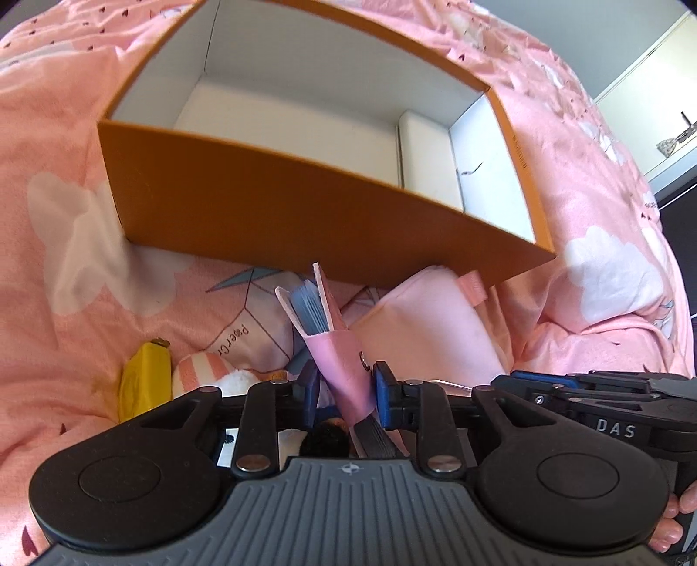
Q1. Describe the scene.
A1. A black gripper holds a small pink case over a bed covered in pink patterned fabric. An open orange-brown box with a white interior sits nearby, with a white item inside it. A pink pouch, a yellow item and a plush toy also lie on the bed.

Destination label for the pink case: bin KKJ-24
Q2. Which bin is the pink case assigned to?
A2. The pink case is assigned to bin KKJ-24.

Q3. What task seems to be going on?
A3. Putting small items into a box

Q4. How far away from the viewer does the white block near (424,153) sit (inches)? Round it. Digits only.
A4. 11

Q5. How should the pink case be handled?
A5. Grip it gently around the middle

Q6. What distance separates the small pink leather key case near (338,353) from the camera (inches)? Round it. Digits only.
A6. 5

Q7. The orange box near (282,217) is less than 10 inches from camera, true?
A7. yes

